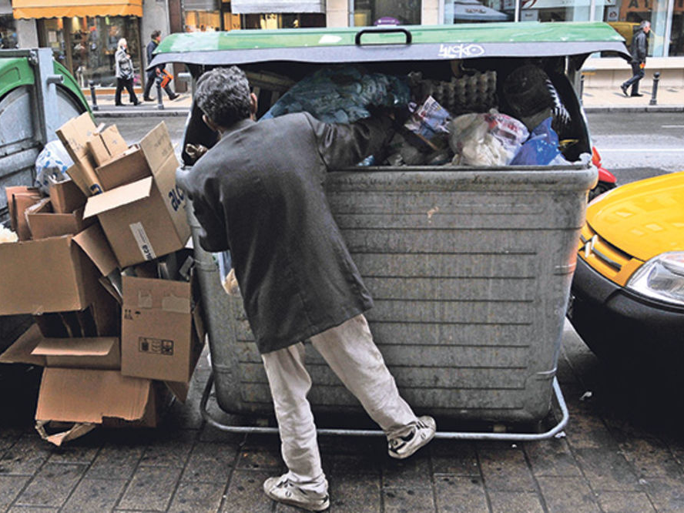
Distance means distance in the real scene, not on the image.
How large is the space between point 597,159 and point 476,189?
3.43m

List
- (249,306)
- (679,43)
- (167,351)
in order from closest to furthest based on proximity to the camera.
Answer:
(249,306), (167,351), (679,43)

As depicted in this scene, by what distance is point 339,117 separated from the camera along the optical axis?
2791 millimetres

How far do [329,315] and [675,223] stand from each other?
1807 mm

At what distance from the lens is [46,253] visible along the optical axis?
3058 mm

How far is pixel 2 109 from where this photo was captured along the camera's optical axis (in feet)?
11.1

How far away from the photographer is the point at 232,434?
3.30 metres

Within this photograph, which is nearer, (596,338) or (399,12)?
(596,338)

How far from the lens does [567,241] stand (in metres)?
2.76

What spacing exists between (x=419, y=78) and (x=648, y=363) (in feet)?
5.30

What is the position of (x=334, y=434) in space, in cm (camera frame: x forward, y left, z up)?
(308, 3, -76)

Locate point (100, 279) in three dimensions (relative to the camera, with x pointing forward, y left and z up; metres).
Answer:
(3.16, 1.07, -0.10)

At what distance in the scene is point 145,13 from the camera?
64.0ft

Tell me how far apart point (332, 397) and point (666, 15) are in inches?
756

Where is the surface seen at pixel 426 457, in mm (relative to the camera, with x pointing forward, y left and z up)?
(3086, -363, -864)

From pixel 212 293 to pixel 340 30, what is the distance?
4.06 ft

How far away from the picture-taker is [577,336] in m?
4.33

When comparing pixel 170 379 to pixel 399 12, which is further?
pixel 399 12

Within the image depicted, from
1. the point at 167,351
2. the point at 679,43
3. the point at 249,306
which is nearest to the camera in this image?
the point at 249,306

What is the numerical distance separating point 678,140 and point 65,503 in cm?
1098

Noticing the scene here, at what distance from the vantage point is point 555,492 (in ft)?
9.33

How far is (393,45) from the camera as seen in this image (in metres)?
2.81
